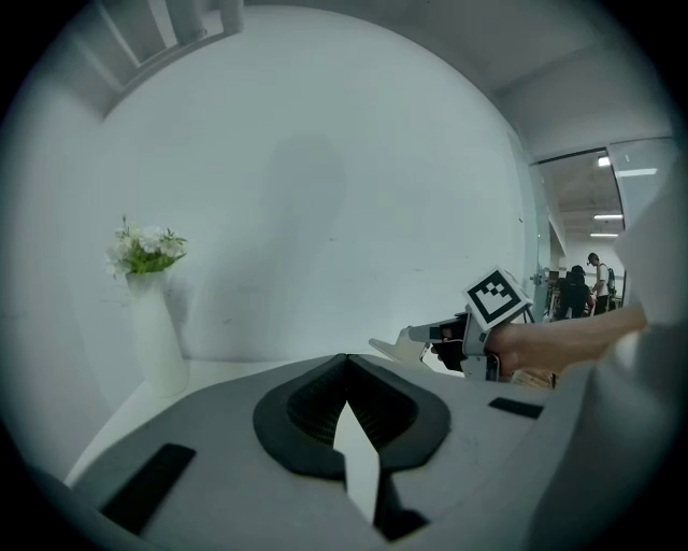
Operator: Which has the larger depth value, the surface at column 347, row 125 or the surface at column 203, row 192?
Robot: The surface at column 347, row 125
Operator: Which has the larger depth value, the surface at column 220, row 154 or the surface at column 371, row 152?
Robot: The surface at column 371, row 152
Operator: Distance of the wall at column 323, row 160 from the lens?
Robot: 376mm
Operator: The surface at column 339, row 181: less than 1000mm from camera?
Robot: Yes
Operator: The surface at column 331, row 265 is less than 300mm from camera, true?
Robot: No
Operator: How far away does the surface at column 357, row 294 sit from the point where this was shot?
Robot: 438mm
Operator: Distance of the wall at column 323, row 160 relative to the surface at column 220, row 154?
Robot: 269mm
